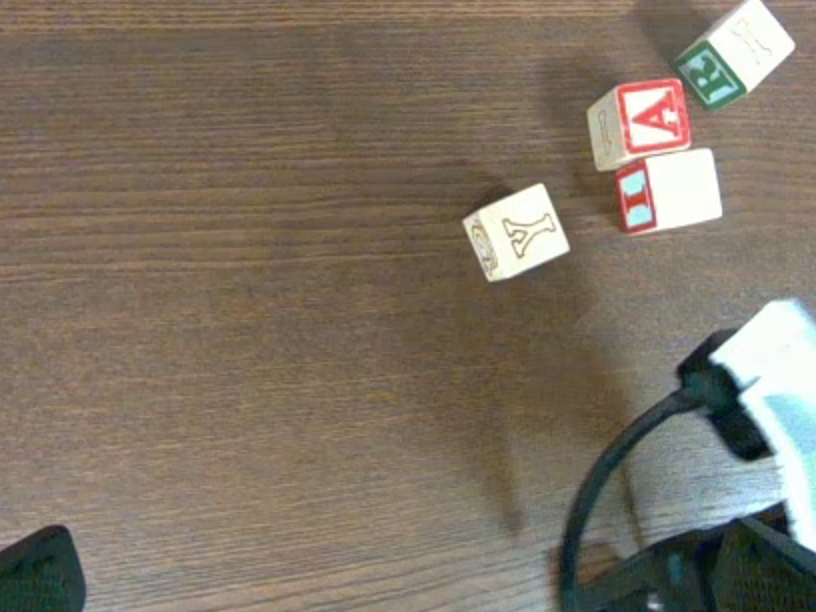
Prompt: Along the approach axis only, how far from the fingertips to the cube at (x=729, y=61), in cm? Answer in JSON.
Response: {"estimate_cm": 22.9}

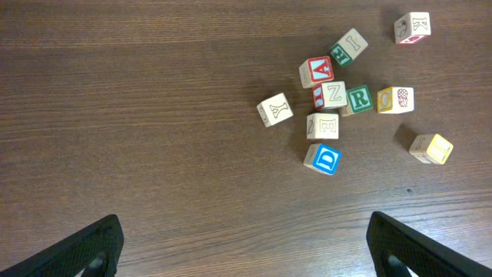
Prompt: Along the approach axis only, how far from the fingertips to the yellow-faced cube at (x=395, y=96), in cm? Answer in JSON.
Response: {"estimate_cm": 23.9}

